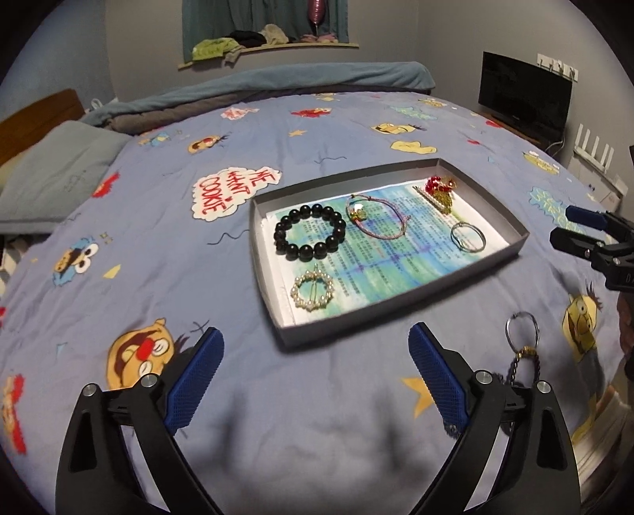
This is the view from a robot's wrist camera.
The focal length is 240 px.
Estimate the camera's range to the surface at (379, 177).
(A) 32.4 centimeters
(B) 57.2 centimeters
Answer: A
Estimate the camera's range to the surface at (499, 363).
(A) 15.6 centimeters
(B) 8.2 centimeters
(C) 29.7 centimeters
Answer: A
Estimate the camera's range to the surface at (243, 281).
(A) 49.6 centimeters
(B) 23.7 centimeters
(C) 217.0 centimeters
(D) 103.7 centimeters
Answer: B
Estimate the camera's range to the surface at (275, 299).
(A) 21.6 centimeters
(B) 51.3 centimeters
(C) 33.3 centimeters
(D) 79.1 centimeters
Answer: A
Estimate the camera's range to the surface at (333, 385).
(A) 16.3 centimeters
(B) 39.5 centimeters
(C) 25.4 centimeters
Answer: A
Estimate the camera's range to the surface at (371, 376).
(A) 16.5 centimeters
(B) 32.1 centimeters
Answer: A
The surface at (490, 317) is how far from the camera?
(A) 152.3 centimeters
(B) 37.1 centimeters
(C) 18.3 centimeters
(D) 75.2 centimeters
Answer: C
